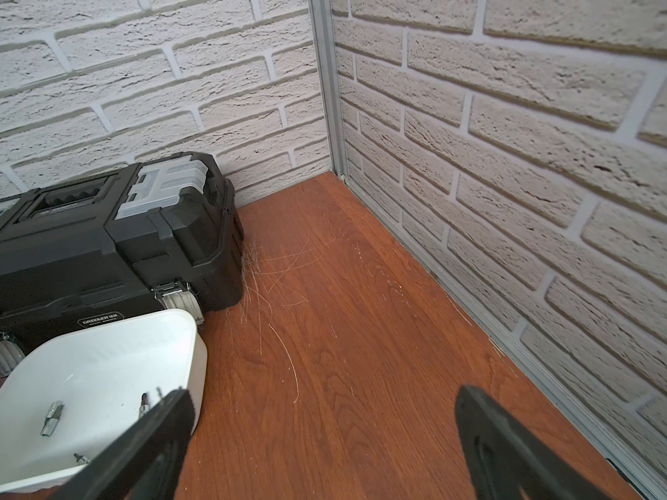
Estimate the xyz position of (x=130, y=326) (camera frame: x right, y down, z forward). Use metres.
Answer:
(-0.278, 0.097, 0.377)

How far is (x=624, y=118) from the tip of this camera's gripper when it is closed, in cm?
26.8

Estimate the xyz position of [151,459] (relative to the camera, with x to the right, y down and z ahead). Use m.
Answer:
(-0.049, 0.053, 0.075)

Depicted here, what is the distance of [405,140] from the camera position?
0.444m

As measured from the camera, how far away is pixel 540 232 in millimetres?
294

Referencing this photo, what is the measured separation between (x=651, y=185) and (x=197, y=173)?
46.2cm

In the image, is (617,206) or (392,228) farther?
(392,228)

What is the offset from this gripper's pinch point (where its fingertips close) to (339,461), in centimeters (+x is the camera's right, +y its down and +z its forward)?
(0.7, 15.9, 20.4)

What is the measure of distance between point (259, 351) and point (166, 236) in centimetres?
18.6

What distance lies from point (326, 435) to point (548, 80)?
383 mm

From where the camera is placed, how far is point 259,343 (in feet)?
1.315

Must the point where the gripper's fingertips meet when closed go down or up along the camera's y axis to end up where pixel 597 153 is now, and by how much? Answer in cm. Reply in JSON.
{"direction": "up", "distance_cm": 12.0}

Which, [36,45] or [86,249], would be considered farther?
[36,45]

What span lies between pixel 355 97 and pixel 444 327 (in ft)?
1.358

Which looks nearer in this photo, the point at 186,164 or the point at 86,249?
the point at 86,249

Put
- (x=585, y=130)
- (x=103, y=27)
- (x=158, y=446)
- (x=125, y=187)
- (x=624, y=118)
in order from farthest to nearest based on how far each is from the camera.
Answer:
(x=103, y=27)
(x=125, y=187)
(x=585, y=130)
(x=624, y=118)
(x=158, y=446)

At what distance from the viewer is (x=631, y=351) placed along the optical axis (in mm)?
263

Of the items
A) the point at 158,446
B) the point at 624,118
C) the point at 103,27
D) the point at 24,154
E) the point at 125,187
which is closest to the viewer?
the point at 158,446

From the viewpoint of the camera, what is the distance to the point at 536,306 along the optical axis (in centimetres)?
33.8

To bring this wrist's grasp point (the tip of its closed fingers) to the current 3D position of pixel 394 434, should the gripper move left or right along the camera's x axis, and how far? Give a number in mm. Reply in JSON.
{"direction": "right", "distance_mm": 68}

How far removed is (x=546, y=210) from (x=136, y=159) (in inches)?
25.84

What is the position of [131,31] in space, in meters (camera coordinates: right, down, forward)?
(-0.323, -0.327, 0.436)

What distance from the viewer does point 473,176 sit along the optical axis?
344 mm

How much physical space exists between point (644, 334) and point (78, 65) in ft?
2.549

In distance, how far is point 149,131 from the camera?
51.7cm

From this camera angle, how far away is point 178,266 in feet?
1.173

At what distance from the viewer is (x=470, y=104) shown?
30.9cm
